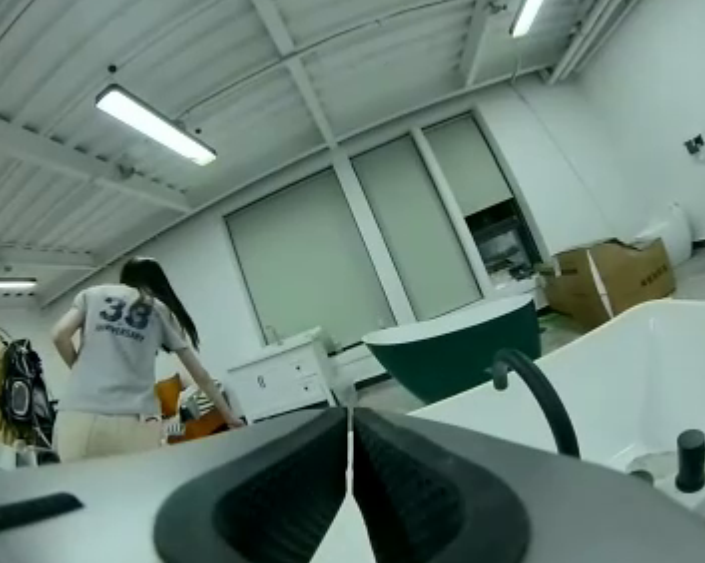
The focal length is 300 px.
Tell me how far into the scene the spout sits, measured from the camera. Answer "None" if you can't see it.
0.29 m, roughly.
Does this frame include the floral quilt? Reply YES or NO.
NO.
